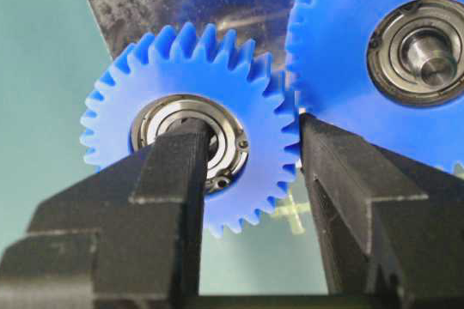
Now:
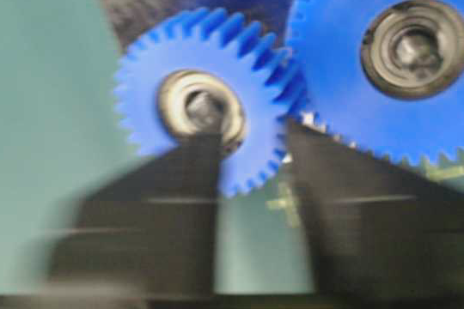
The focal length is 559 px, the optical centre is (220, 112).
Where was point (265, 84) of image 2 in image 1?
[263, 94]
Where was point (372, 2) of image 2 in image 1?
[379, 2]
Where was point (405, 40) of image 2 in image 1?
[415, 43]
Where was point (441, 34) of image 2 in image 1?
[455, 36]
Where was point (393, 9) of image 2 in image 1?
[402, 9]
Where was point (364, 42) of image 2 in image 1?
[371, 46]
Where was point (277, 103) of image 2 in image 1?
[278, 113]
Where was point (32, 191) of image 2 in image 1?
[25, 200]
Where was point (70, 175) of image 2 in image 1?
[64, 183]
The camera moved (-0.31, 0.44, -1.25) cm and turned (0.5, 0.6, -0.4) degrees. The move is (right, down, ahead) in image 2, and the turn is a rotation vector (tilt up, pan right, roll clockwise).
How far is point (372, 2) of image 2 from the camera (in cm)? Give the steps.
In image 1: (379, 2)
Lens distortion: small
Corrected for the turn = (379, 2) rotated by (-0.5, -0.6, 0.4) degrees = (373, 8)
Parallax in y = 8 - 2 = 6 px, too small to triangulate
Depth ≈ 17.2 cm
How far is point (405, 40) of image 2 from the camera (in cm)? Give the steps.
In image 1: (415, 43)
Lens distortion: small
Corrected for the turn = (415, 43) rotated by (-0.5, -0.6, 0.4) degrees = (409, 50)
Parallax in y = 50 - 40 = 10 px
Pixels from centre = 50 - 112 = -62 px
Depth = (focal length · move down - pixels from centre · move ahead) / parallax = (559 · 0.44 - (-62) · (-1.25)) / 10 = (245.96 - 77.5) / 10 = 168.46 / 10 = 16.8 cm
